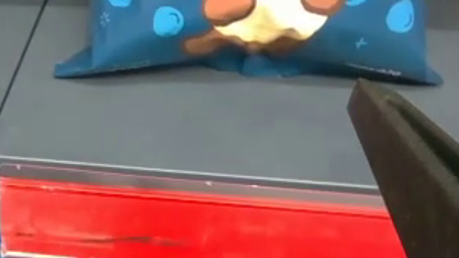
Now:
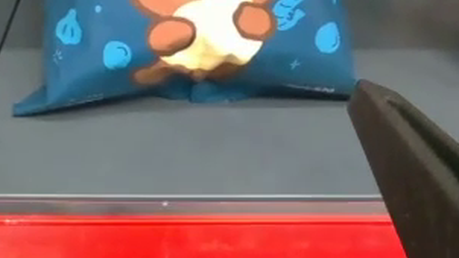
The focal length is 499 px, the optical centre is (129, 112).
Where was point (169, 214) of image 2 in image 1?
[212, 194]
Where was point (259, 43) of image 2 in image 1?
[323, 18]
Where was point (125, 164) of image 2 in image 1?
[168, 137]
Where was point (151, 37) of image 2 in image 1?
[206, 4]
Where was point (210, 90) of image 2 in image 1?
[263, 64]
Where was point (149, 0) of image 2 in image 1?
out of view
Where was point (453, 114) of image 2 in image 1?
out of view
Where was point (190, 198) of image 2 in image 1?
[235, 178]
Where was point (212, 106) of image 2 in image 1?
[263, 81]
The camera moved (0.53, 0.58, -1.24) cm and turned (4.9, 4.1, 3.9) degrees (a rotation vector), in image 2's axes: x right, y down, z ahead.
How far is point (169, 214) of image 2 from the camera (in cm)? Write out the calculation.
Match in image 1: (212, 194)
Lens distortion: small
With the camera's turn undone = (212, 194) rotated by (-4.9, -4.1, -3.9) degrees = (184, 233)
Parallax in y = 233 - 214 = 19 px
Pixels from centre = 233 - 112 = 121 px
Depth = (focal length × move down - pixels from centre × move ahead) / parallax = (499 × 0.58 - 121 × (-1.24)) / 19 = (289.42 - (-150.04)) / 19 = 439.46 / 19 = 23.1 cm
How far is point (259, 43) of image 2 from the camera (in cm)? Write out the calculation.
Match in image 1: (323, 18)
Lens distortion: small
With the camera's turn undone = (323, 18) rotated by (-4.9, -4.1, -3.9) degrees = (276, 52)
Parallax in x = 276 - 259 = 17 px
Pixels from centre = 276 - 129 = 147 px
Depth = (focal length × move right - pixels from centre × move ahead) / parallax = (499 × 0.53 - 147 × (-1.24)) / 17 = (264.47 - (-182.28)) / 17 = 446.75 / 17 = 26.3 cm
